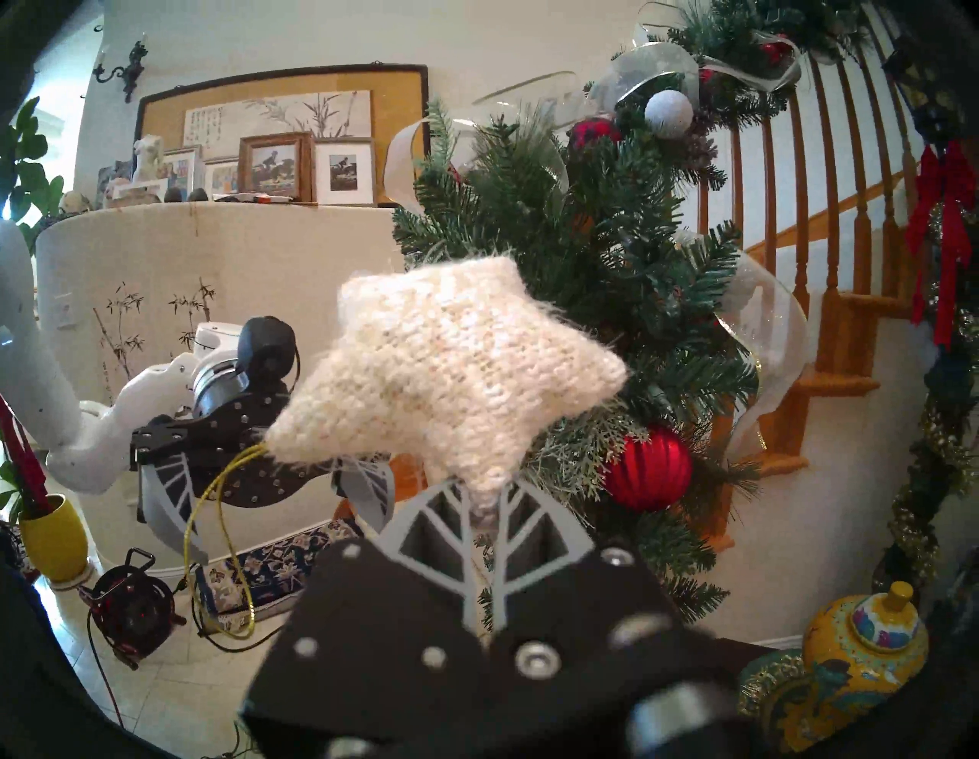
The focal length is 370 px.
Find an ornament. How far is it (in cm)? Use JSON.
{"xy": [667, 109], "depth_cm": 46.0}
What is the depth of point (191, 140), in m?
1.41
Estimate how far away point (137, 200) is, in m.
1.08
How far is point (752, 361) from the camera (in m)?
0.25
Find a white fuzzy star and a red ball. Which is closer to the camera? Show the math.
White fuzzy star: at (450, 367), depth: about 11.6 cm
Red ball: at (651, 473), depth: about 28.2 cm
Depths: 11.6 < 28.2
Closer: white fuzzy star
